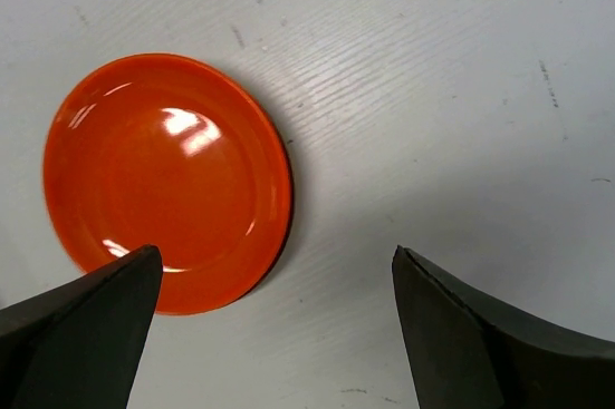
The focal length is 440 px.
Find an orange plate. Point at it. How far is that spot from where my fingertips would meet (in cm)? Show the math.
Where the fingertips would meet: at (276, 257), depth ≈ 14.9 cm
Orange plate: at (164, 157), depth ≈ 26.2 cm
Forward = object depth - fingertip depth = 26.2 - 14.9 = 11.3 cm
Right of the fingertips ≈ -7.2 cm
Down from the fingertips ≈ -4.7 cm
Total distance = sqrt(forward^2 + right^2 + down^2) = sqrt(11.3^2 + (-7.2)^2 + (-4.7)^2) = 14.2 cm
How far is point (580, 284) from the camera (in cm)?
24.1
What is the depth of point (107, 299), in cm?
10.7
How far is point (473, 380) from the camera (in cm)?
8.5
